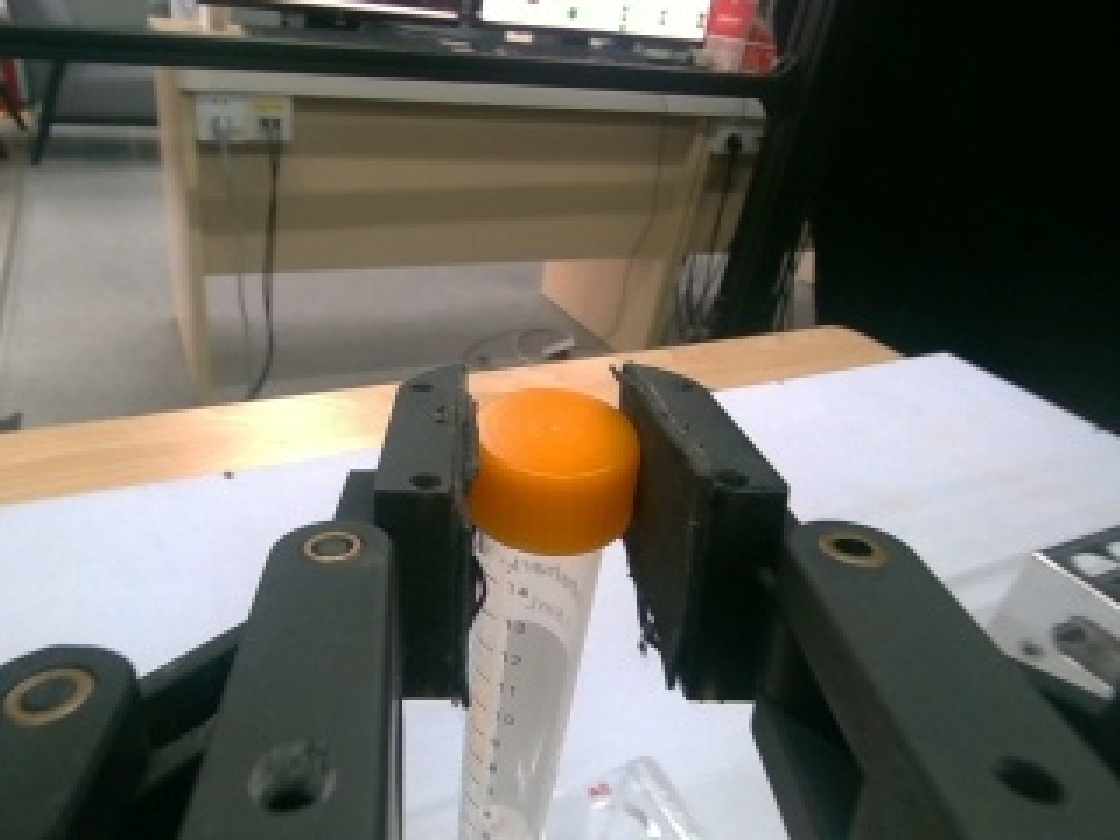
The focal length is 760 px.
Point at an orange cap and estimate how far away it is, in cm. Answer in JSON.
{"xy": [561, 446], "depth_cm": 9.3}
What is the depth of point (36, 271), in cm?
234.3
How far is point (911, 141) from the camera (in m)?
1.277
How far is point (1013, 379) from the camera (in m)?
1.165
